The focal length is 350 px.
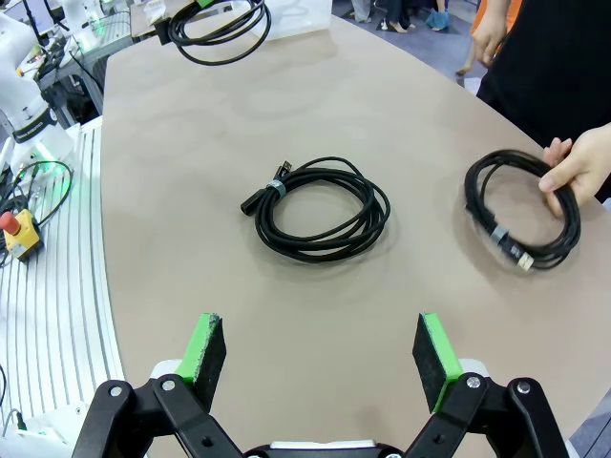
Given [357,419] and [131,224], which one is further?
[131,224]

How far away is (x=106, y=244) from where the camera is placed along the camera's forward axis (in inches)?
14.74

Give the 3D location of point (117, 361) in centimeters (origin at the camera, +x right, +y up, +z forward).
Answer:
(-27.9, -18.2, 43.4)

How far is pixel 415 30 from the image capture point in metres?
2.807

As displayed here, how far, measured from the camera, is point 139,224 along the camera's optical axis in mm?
388

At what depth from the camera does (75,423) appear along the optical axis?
36.3cm

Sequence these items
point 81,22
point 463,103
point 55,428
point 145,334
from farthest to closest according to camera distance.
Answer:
1. point 81,22
2. point 463,103
3. point 55,428
4. point 145,334

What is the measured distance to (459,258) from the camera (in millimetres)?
327

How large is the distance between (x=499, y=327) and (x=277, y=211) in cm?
26.1

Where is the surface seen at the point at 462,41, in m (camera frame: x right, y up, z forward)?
(1.464, 1.849, 2.651)

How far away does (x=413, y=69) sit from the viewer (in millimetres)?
559

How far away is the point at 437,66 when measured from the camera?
234.0cm

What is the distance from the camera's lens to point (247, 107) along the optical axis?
515 mm

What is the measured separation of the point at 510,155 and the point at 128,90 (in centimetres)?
71.8

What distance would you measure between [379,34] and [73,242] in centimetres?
307.8

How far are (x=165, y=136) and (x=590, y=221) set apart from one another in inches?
24.41

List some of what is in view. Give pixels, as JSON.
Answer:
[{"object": "tied cable coil", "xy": [321, 211]}]

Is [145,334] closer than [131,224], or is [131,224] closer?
[145,334]
